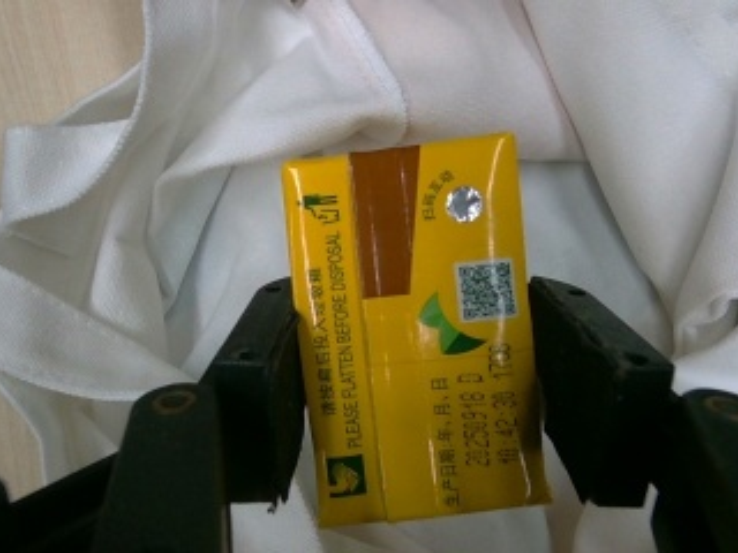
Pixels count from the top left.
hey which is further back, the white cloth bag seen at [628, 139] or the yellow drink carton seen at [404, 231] The white cloth bag.
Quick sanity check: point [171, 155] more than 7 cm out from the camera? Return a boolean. True
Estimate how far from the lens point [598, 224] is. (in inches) 7.9 in.
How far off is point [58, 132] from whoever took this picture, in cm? 13.2 cm.
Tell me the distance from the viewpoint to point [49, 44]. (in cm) 18.0 cm.
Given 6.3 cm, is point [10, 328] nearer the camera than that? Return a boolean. False
